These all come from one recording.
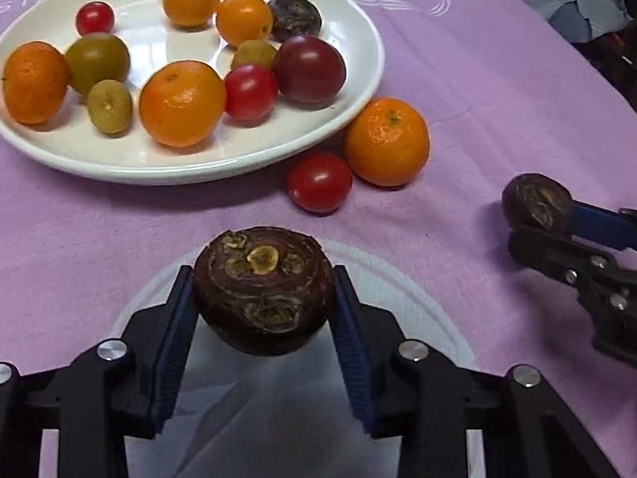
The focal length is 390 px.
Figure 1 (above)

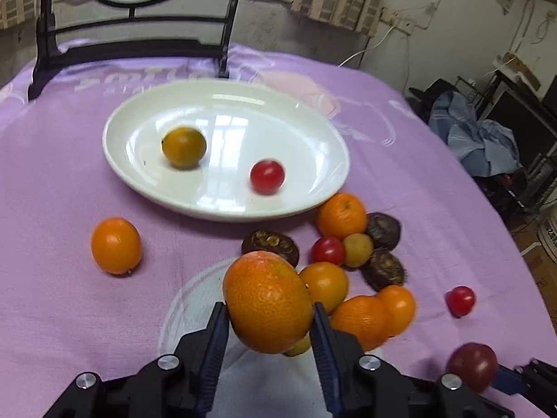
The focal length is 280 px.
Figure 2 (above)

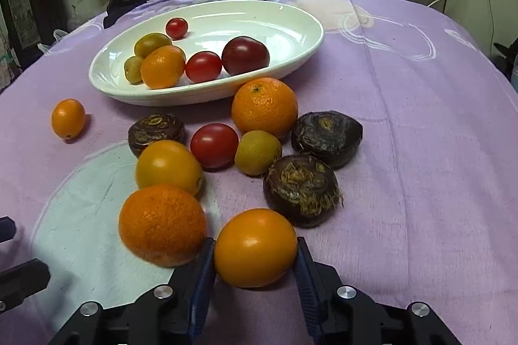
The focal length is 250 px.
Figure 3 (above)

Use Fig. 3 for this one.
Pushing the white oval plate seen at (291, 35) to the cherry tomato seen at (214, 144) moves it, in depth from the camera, closer
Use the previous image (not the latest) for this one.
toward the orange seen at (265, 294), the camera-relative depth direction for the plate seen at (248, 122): closer
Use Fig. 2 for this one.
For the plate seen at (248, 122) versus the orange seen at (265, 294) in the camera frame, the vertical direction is up.
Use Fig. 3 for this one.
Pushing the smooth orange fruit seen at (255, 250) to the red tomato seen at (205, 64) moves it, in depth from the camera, farther
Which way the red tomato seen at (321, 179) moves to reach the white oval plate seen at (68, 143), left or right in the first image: left.
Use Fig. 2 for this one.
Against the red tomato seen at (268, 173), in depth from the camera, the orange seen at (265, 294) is closer.
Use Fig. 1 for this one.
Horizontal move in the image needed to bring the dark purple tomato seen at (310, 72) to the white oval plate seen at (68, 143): left.
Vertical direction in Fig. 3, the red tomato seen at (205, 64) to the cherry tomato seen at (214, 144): down.
